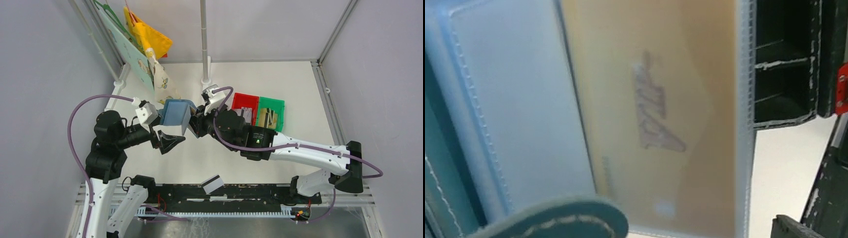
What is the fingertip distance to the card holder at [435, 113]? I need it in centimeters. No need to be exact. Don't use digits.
Eight centimetres.
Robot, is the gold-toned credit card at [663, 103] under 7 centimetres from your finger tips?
Yep.
